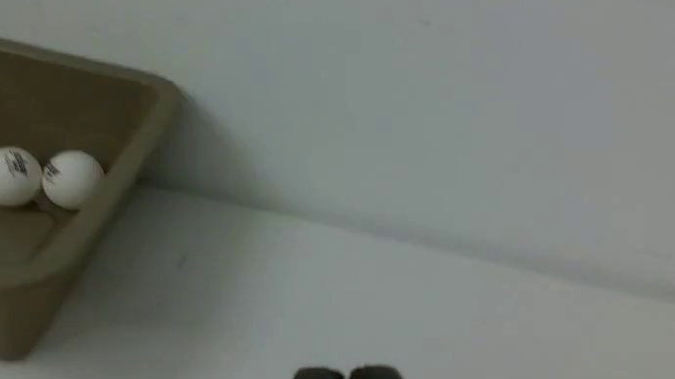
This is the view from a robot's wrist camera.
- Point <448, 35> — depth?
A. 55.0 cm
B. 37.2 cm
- A
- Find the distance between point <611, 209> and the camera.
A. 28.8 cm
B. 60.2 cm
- B
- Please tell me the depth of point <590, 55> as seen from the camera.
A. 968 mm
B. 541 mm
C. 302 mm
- B
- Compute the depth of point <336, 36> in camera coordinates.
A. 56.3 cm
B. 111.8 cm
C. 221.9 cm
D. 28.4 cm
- A
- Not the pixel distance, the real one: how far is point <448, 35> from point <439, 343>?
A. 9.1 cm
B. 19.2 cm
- B
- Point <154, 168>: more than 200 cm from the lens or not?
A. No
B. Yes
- A
